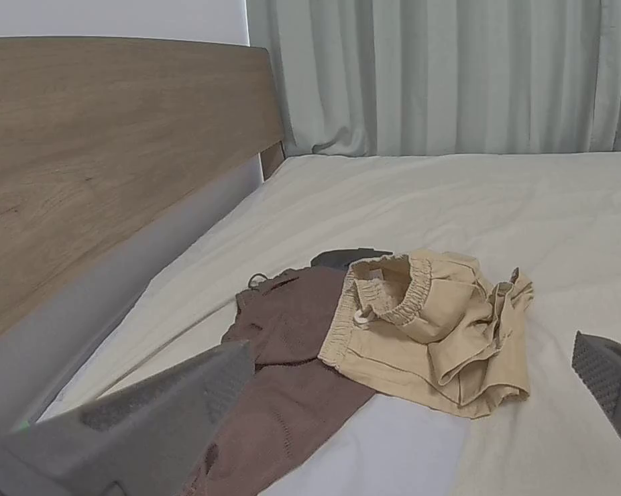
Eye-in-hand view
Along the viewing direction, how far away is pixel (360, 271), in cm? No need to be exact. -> 53 cm
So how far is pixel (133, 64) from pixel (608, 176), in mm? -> 1417 mm
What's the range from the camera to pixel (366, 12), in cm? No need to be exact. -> 115 cm
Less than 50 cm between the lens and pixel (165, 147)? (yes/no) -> No
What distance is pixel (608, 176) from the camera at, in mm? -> 877 mm
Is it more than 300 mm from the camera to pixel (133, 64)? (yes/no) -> Yes
